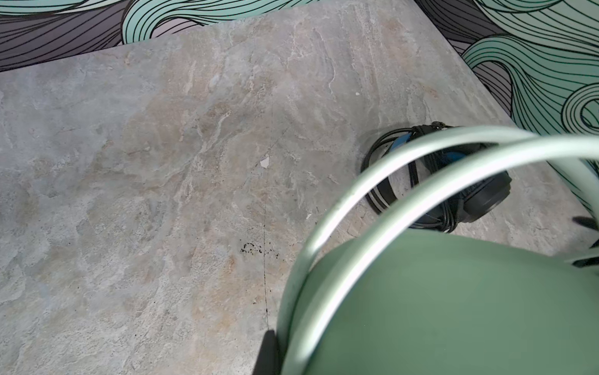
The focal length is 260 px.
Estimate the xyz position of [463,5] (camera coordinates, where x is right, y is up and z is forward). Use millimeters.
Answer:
(408, 425, 694)

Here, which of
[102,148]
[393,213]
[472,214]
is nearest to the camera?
[393,213]

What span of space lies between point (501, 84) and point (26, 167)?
976 millimetres

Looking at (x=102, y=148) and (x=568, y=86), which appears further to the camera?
(x=568, y=86)

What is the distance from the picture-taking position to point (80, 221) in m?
0.34

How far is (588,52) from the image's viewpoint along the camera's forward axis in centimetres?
55.0

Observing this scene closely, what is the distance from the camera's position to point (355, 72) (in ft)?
1.86

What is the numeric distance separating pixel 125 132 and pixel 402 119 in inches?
20.34

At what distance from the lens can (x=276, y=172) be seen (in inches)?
17.35

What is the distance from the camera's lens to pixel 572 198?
571mm

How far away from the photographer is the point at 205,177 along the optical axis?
0.41 m

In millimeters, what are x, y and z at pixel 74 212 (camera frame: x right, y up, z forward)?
(-322, -33, 346)

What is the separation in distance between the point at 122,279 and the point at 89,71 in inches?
13.64

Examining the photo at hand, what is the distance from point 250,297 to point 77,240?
0.822ft

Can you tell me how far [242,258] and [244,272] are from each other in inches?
0.77

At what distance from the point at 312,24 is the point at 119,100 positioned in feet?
1.40

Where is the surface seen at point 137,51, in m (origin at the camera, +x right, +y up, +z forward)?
(-0.304, 0.237, 0.467)

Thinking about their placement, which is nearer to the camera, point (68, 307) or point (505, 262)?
point (505, 262)

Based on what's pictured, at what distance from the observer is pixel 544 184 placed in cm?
56.9

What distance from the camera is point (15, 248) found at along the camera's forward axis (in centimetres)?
31.4

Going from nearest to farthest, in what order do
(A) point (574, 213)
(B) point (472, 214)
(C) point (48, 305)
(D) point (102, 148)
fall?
1. (C) point (48, 305)
2. (D) point (102, 148)
3. (B) point (472, 214)
4. (A) point (574, 213)

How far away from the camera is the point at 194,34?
0.51 metres

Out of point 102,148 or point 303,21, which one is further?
point 303,21
